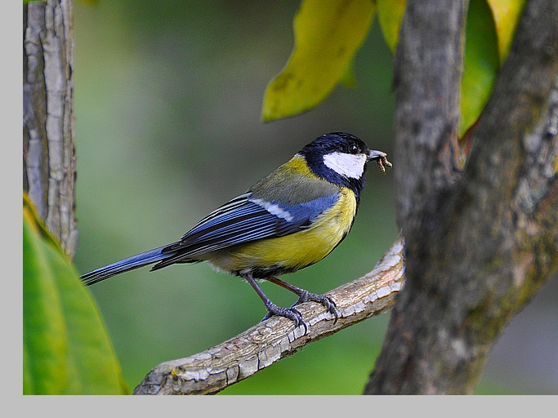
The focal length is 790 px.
Question: please estimate depth for the tree trunk located at <496, 184>
Roughly is fine. Tell me briefly.
Answer: 34 cm, roughly.

Question: Longest side of the great tit — how long? Roughly is fine. Tell me briefly.
Answer: Approximately 14 cm.

Question: Estimate the distance between the camera and the great tit. Roughly is fine. Tell me briefly.
Answer: Close to 33 cm.

Question: how wide is the thin branch located at <278, 335>, more than 3 cm? Return a boolean.
Answer: false

